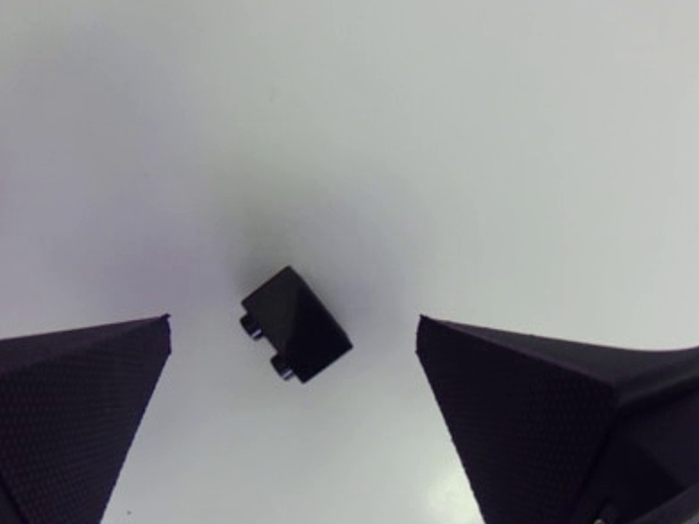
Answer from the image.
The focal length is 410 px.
Does pixel (533, 397) appear closer to the camera than the small black brick at (294, 328) in this picture?

Yes

Camera distance of pixel (151, 101), in cm? No need to be exact.

16cm

What's the distance from my viewpoint to pixel (238, 58), in cm? No need to be exact.

16cm

If you measured straight from pixel (213, 181) to the small black brick at (294, 328) with a ruler, what would you get, in cm? No need to be exact.

7cm

